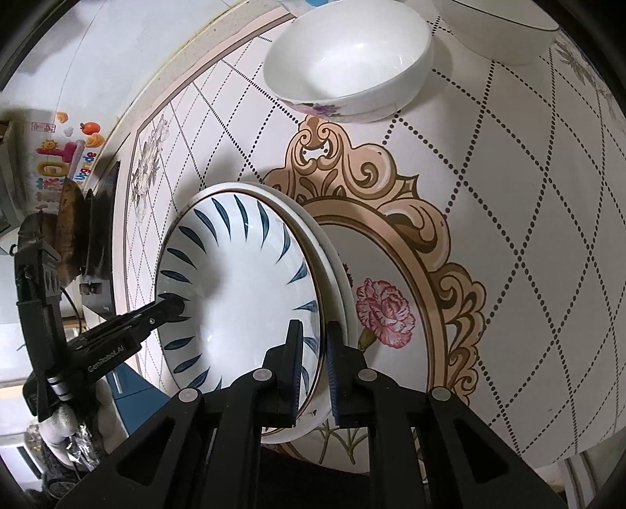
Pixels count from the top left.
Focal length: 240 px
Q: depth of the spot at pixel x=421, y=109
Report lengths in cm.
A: 13.3
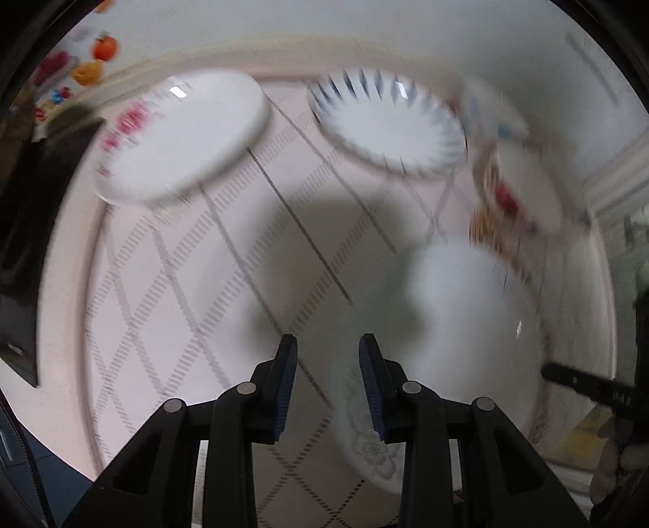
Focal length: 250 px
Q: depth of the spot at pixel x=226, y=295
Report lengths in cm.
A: 21.0
